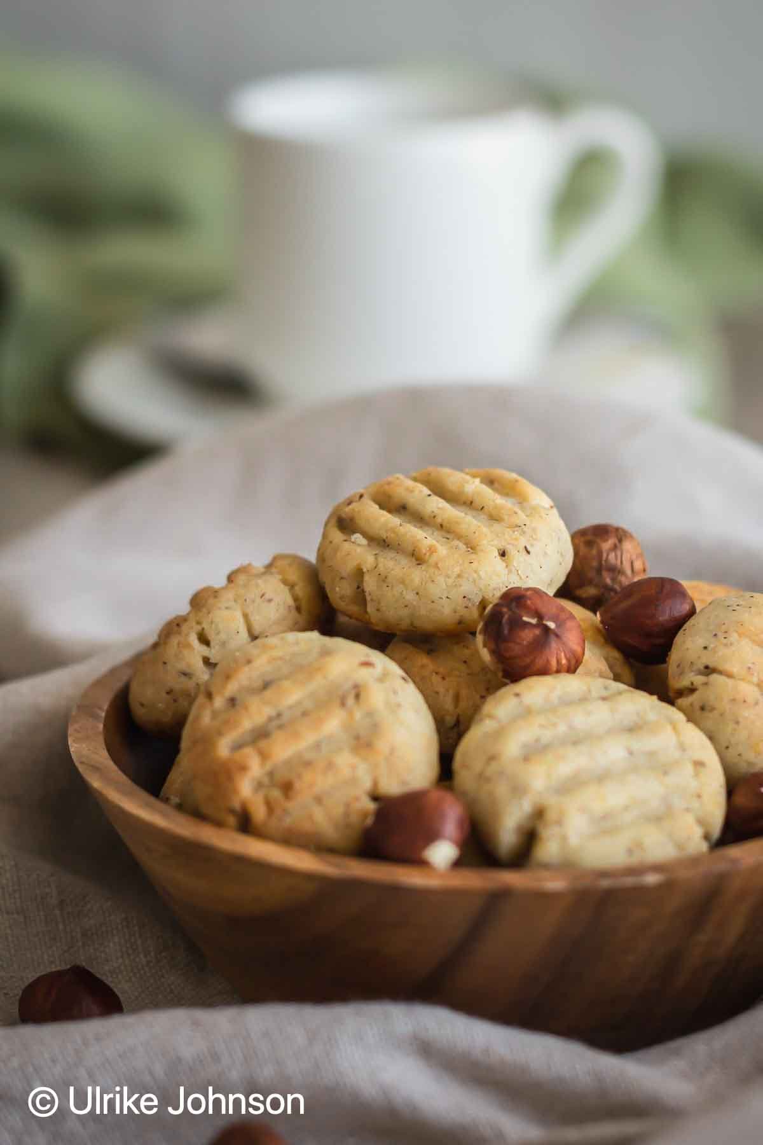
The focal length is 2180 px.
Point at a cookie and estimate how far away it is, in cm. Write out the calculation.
Pixel: (303, 742)
Endpoints: (173, 767), (432, 717)
Span in pixels = √((432 - 173)² + (767 - 717)²) = 264 px
Actual span ≈ 4.0 cm
Distance from the camera = focal length · actual span / span in pixels = 2180 · 4.0 / 264 = 33.0 cm
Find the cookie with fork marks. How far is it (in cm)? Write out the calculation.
Pixel: (440, 549)
Endpoints: (319, 569), (564, 528)
Span in pixels = √((564 - 319)² + (569 - 528)²) = 248 px
Actual span ≈ 4.1 cm
Distance from the camera = focal length · actual span / span in pixels = 2180 · 4.1 / 248 = 36.0 cm
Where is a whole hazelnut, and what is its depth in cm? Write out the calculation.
Pixel: (529, 635)
Endpoints: (478, 628), (585, 644)
Span in pixels = √((585 - 478)² + (644 - 628)²) = 108 px
Actual span ≈ 1.7 cm
Distance from the camera = focal length · actual span / span in pixels = 2180 · 1.7 / 108 = 34.3 cm
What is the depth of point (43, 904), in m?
0.385
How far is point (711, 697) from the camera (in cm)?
34.5
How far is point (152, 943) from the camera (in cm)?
37.9
